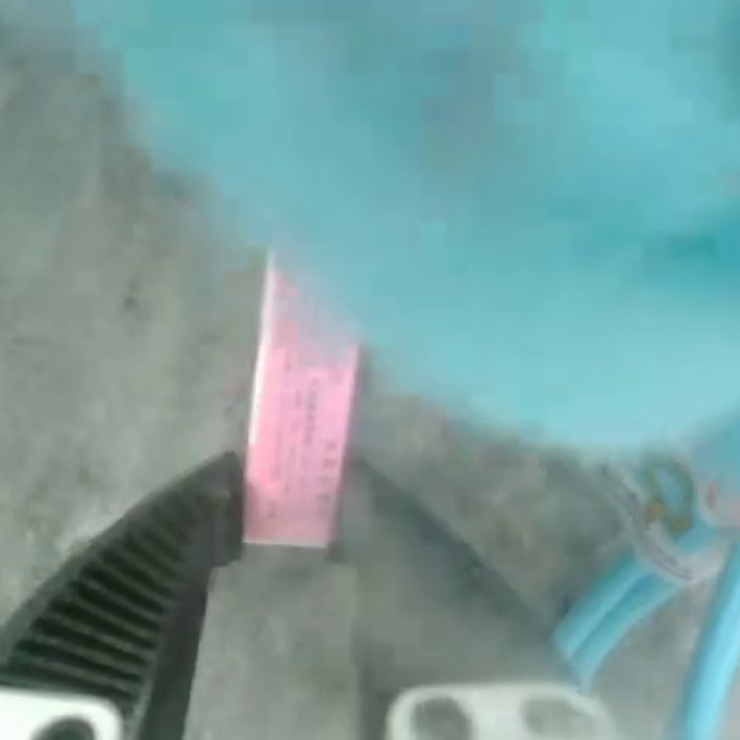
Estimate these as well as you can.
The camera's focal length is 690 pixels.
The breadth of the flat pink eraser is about 1.7 cm.
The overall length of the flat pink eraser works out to 4.3 cm.
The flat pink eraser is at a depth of 11.6 cm.
